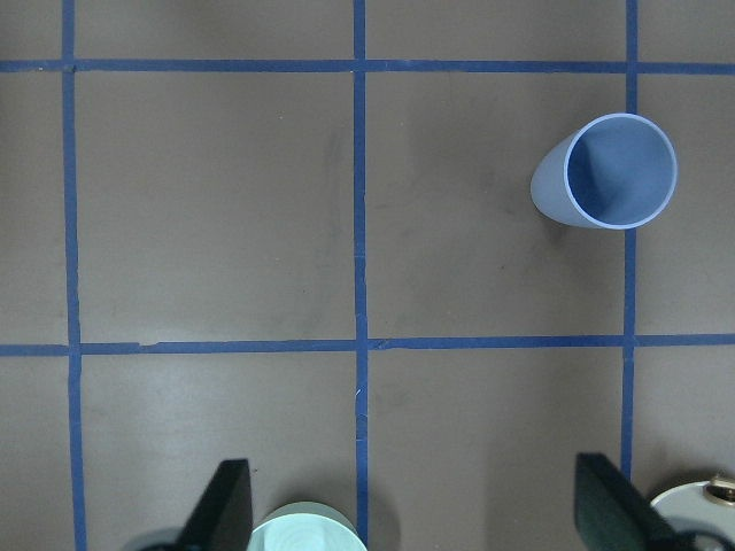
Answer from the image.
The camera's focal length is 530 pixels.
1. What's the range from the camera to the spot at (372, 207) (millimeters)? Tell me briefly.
That's 454 millimeters.
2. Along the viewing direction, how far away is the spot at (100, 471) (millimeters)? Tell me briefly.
The depth is 458 millimeters.
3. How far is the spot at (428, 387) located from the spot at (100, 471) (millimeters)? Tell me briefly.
Somewhere around 292 millimeters.
